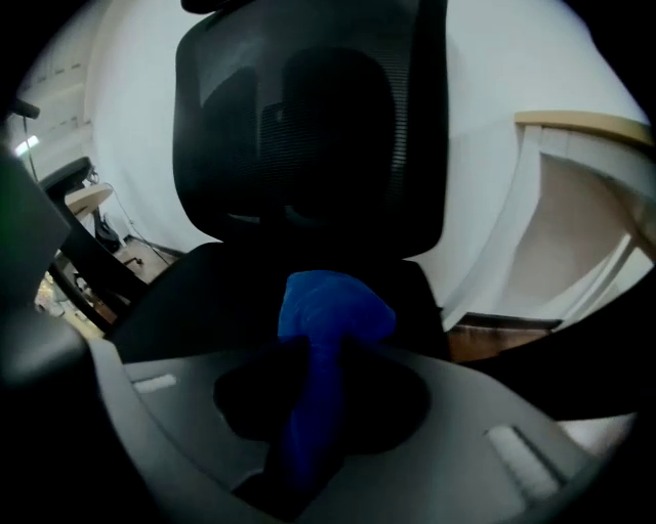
If you stretched a string from the surface at <320, 365> straight to the surface at <335, 369>, how long would it be? Answer in a sentence.
Answer:
I'd say 1.1 centimeters.
camera to the surface at <320, 365> distance pls
Tell me briefly.
Answer:
Depth: 9.4 centimeters.
Camera-to-surface at <335, 369> range? Tell me briefly.
Answer:
Approximately 9.4 centimeters.
